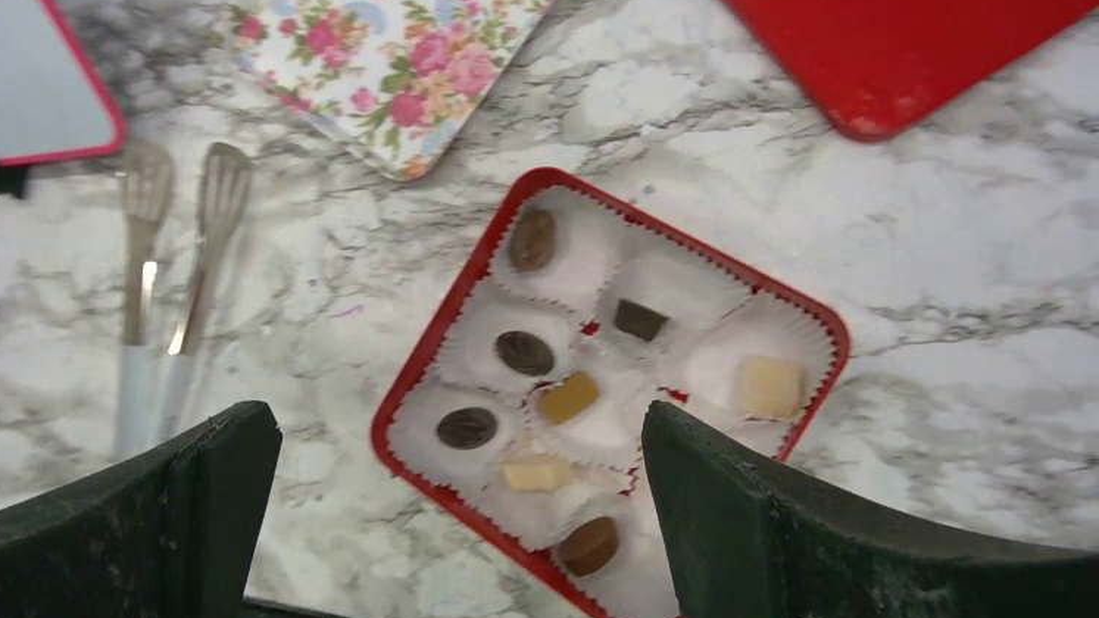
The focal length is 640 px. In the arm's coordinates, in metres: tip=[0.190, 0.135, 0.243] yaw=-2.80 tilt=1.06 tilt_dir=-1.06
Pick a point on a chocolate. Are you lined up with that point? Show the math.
Chocolate: pixel (524, 353)
Spot straight below the gripper: (581, 432)
Gap right in the picture ≈ -0.032 m
Gap up in the picture ≈ 0.045 m
Picture right, in the arm's axes = (cos(yaw), sin(yaw)) = (cos(-2.80), sin(-2.80)) = (-0.942, -0.335)
Picture up, in the arm's axes = (-sin(yaw), cos(yaw)) = (0.335, -0.942)
Move = gap right × picture right + gap up × picture up = -0.032 × (-0.942, -0.335) + 0.045 × (0.335, -0.942) = (0.045, -0.032) m
Target = tip + move = (0.190, 0.135) + (0.045, -0.032) = (0.235, 0.103) m
Length of the move = √(0.045² + (-0.032)²) = 0.055 m
Lined up (within 0.02 m)? 0.055 ≥ 0.02, so no
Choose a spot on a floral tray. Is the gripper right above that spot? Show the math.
Floral tray: pixel (381, 53)
Spot straight below the gripper: (581, 432)
Gap right in the picture ≈ -0.127 m
Gap up in the picture ≈ 0.257 m
Picture right, in the arm's axes = (cos(yaw), sin(yaw)) = (cos(-2.80), sin(-2.80)) = (-0.942, -0.335)
Picture up, in the arm's axes = (-sin(yaw), cos(yaw)) = (0.335, -0.942)
Move = gap right × picture right + gap up × picture up = -0.127 × (-0.942, -0.335) + 0.257 × (0.335, -0.942) = (0.206, -0.200) m
Target = tip + move = (0.190, 0.135) + (0.206, -0.200) = (0.396, -0.065) m
Length of the move = √(0.206² + (-0.200)²) = 0.287 m
Lined up (within 0.02 m)? 0.287 ≥ 0.02, so no
